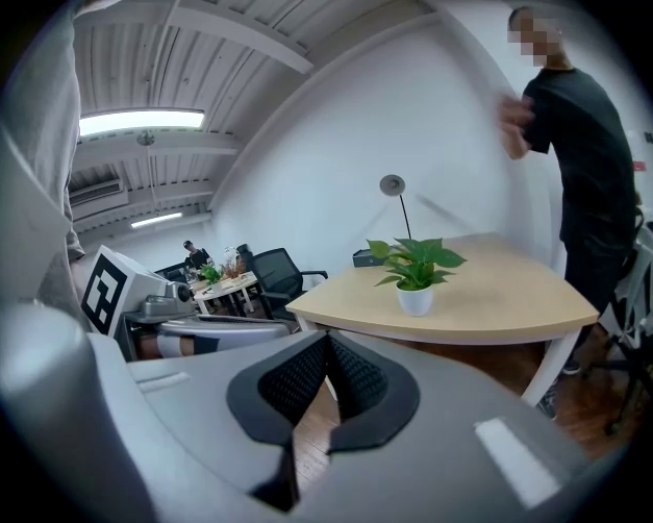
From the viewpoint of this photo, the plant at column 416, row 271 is 0.32 metres away.
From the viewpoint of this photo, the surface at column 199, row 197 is 2.90 metres away.
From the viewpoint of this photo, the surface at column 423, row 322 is 0.33 metres away.
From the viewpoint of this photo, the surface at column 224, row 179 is 2.26 metres away.
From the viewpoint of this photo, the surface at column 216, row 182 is 2.47 metres away.
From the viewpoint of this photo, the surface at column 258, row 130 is 1.51 metres away.
